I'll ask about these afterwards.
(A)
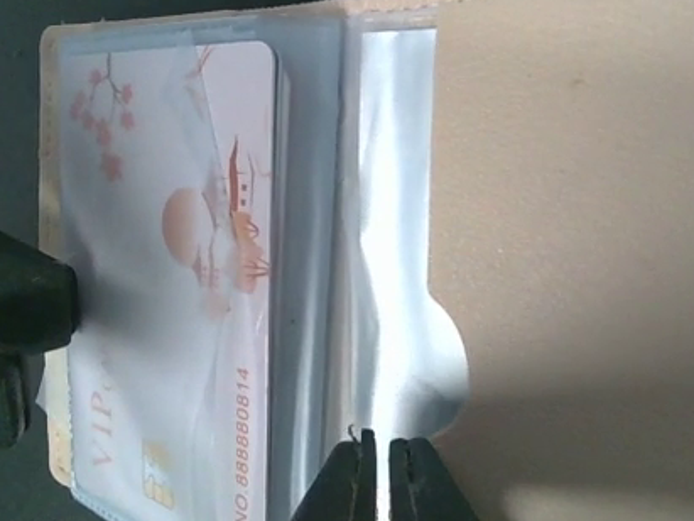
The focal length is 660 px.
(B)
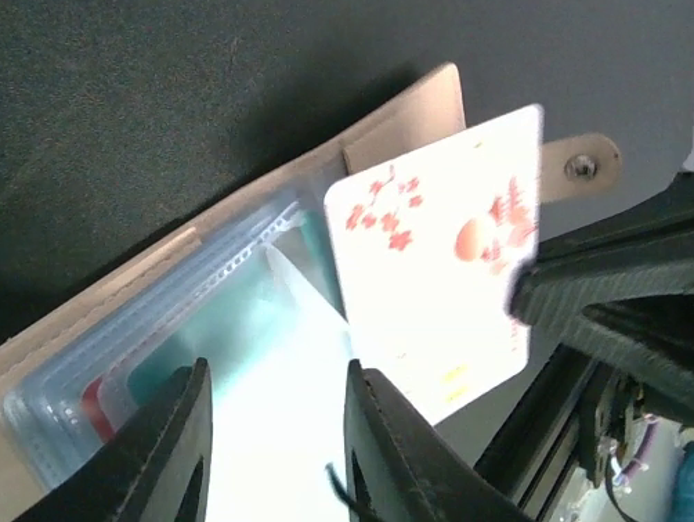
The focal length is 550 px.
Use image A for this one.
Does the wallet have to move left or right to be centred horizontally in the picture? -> left
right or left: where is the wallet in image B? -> left
